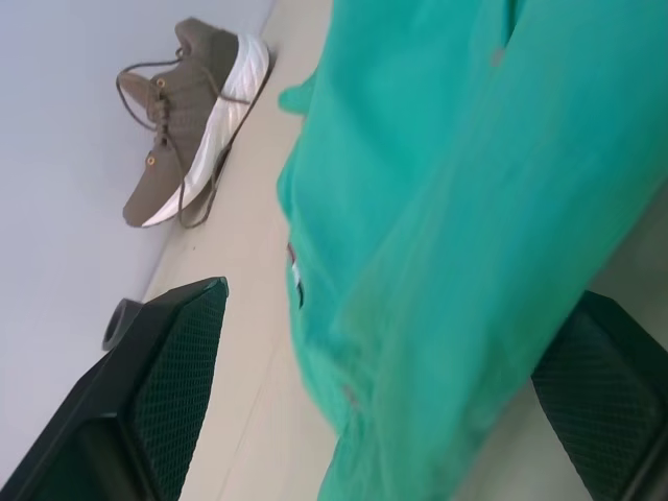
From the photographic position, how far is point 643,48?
7.4 centimetres

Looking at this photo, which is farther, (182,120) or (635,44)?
(182,120)

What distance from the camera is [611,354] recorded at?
0.216 ft

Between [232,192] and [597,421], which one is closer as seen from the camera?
[597,421]

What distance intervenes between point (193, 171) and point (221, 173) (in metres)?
0.032

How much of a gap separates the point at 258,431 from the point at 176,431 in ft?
0.566

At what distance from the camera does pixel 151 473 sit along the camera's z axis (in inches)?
2.46

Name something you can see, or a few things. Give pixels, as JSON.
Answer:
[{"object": "cloth", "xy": [438, 210]}]

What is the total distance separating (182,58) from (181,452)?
0.510 m

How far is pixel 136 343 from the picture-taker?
0.221 feet

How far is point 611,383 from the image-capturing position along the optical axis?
0.066m

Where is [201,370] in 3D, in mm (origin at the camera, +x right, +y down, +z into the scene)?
(-27, 24, 84)

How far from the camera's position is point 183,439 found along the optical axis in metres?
0.073

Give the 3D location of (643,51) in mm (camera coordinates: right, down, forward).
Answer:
(55, -37, 74)

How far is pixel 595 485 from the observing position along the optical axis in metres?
0.070

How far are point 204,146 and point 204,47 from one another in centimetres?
11.2

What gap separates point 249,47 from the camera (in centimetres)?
49.3

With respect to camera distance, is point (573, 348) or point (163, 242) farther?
point (163, 242)
